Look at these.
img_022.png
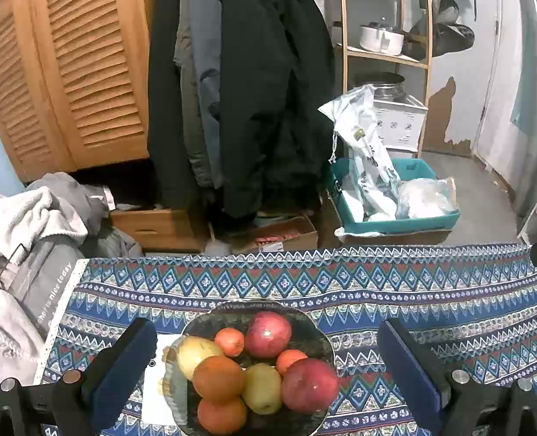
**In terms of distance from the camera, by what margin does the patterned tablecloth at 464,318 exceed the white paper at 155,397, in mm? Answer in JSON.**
{"estimate_mm": 71}

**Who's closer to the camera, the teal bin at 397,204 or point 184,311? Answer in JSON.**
{"estimate": "point 184,311"}

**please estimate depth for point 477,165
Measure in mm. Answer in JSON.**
{"estimate_mm": 1511}

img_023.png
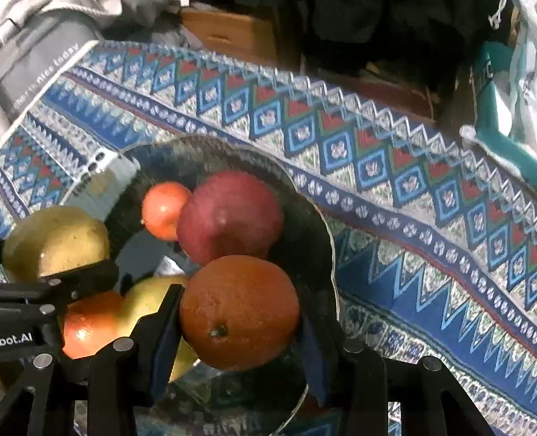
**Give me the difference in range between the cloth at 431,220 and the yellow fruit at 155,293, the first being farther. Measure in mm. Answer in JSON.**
{"estimate_mm": 39}

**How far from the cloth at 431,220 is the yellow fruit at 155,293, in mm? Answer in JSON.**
{"estimate_mm": 198}

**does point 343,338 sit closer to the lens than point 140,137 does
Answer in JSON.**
{"estimate": true}

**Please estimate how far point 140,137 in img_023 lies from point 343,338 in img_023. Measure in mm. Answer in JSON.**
{"estimate_mm": 285}

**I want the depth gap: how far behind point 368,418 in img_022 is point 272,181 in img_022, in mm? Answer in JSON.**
{"estimate_mm": 481}

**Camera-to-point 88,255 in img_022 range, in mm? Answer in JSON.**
{"estimate_mm": 711}

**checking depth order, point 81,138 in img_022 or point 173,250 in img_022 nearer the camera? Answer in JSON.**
{"estimate": "point 81,138 in img_022"}

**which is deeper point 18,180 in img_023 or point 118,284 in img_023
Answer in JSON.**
{"estimate": "point 18,180 in img_023"}

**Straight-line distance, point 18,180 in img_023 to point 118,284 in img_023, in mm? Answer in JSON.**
{"estimate_mm": 248}

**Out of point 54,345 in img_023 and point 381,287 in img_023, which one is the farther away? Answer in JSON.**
{"estimate": "point 381,287 in img_023"}

